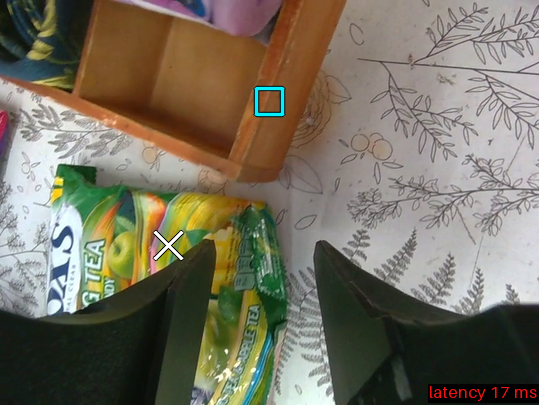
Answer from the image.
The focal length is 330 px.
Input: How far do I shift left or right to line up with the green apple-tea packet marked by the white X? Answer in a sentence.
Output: In the left-right direction, the green apple-tea packet marked by the white X is displaced from the claw by 0.05 metres left.
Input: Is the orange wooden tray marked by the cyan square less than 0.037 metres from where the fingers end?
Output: no
